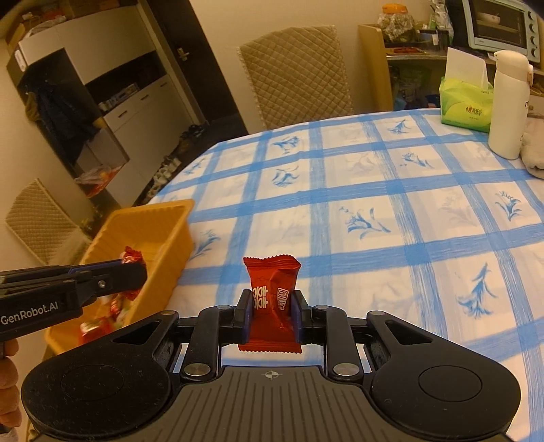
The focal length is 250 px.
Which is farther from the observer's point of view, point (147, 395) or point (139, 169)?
point (139, 169)

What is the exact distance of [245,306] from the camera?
108mm

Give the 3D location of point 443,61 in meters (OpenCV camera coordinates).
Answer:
(0.862, -0.872, 0.830)

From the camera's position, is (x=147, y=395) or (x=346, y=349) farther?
(x=346, y=349)

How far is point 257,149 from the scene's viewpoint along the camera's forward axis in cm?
50.9

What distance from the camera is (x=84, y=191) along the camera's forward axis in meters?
1.808

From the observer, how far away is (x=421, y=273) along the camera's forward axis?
0.760ft

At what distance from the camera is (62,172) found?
5.155ft

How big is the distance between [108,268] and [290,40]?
3.607ft

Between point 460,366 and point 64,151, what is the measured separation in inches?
93.99

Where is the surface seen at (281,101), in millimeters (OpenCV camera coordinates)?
(43, -598, 1032)

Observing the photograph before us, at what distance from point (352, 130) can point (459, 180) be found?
23.6 cm

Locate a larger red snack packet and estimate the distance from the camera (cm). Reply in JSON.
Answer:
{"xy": [272, 289], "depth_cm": 13.6}

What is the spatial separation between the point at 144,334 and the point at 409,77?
139.9 centimetres

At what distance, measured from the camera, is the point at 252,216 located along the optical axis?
0.374 metres

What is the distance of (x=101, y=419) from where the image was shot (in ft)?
0.107

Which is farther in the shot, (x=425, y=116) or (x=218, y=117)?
(x=218, y=117)

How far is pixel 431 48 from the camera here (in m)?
0.629
